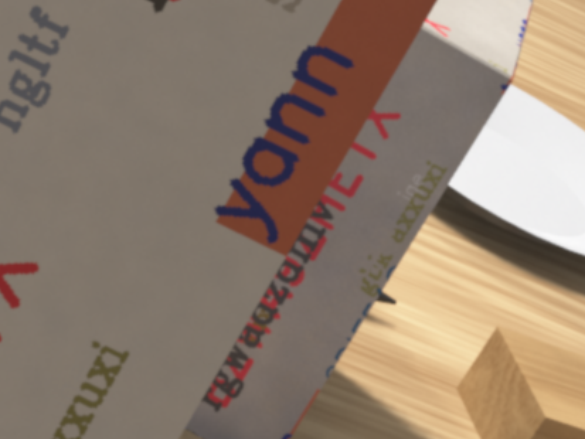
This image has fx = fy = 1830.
What's the z-distance of point [381, 44] from the camera? Measure in millimeters. Answer: Maybe 210 millimeters.
Quick one: depth of point [462, 13]? Measure in millimeters. Answer: Point [462, 13] sits about 574 millimeters away.
Taking depth into account, what's the distance between point [269, 244] and point [133, 136]? Measure in millimeters. Answer: Just about 21 millimeters.
At what distance from the camera does point [425, 16] appear? Measure in millimeters. Answer: It's roughly 209 millimeters from the lens.
distance from camera to point [133, 136]? Measure in millimeters. Answer: Depth: 216 millimeters.
